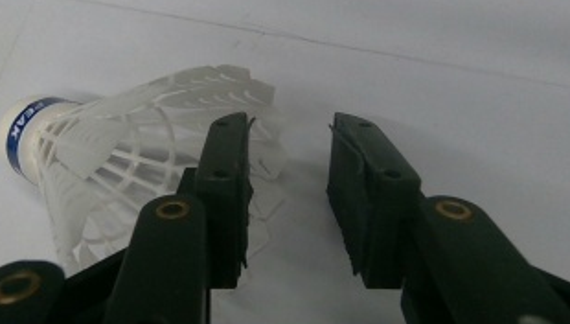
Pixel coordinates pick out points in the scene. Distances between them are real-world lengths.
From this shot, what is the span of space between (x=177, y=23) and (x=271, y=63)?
3.7cm

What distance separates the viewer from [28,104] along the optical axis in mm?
106

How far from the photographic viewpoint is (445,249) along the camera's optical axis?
64 millimetres

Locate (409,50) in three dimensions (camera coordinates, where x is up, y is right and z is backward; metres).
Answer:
(0.034, 0.038, -0.122)

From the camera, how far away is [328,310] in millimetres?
110

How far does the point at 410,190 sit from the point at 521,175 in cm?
5.6

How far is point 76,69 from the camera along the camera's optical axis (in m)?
0.132

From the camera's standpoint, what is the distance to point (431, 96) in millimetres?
119

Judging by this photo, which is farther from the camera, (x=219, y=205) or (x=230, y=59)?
(x=230, y=59)

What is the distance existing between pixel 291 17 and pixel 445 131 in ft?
0.195

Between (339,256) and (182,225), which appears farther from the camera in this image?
(339,256)

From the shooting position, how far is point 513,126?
0.378 feet

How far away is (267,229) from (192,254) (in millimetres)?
55

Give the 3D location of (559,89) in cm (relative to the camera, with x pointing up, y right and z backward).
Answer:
(2.1, 7.7, -11.6)

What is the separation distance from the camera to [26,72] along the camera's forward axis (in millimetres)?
134

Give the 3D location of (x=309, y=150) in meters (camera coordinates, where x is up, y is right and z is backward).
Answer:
(0.004, 0.007, -0.119)

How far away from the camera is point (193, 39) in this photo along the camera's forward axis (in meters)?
0.130

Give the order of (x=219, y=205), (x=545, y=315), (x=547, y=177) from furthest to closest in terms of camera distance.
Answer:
(x=547, y=177)
(x=219, y=205)
(x=545, y=315)

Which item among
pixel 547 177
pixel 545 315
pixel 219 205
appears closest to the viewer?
pixel 545 315

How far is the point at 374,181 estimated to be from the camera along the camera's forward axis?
0.249 feet

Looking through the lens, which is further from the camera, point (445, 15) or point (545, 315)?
point (445, 15)

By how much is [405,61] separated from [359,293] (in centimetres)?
6.8
